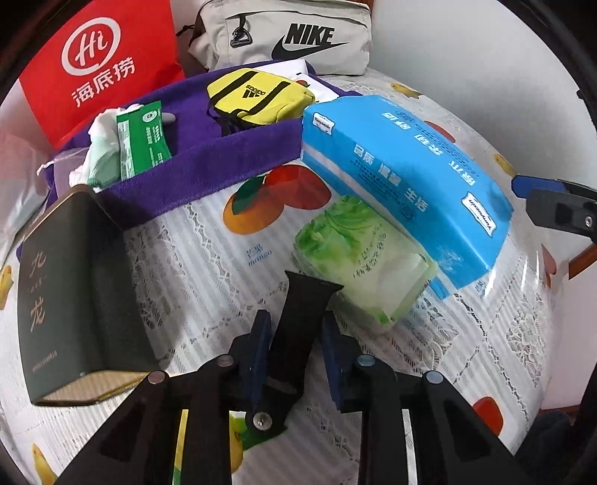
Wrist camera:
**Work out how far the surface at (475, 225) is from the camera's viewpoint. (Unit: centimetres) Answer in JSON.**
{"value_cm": 9.3}

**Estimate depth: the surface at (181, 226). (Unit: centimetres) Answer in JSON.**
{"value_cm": 15.0}

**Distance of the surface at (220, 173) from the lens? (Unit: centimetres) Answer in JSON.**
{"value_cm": 15.5}

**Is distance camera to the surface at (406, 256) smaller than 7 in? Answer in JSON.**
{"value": true}

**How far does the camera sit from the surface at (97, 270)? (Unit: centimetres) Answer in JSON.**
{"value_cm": 8.6}

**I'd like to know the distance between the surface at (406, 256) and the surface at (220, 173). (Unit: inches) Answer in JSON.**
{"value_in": 5.4}

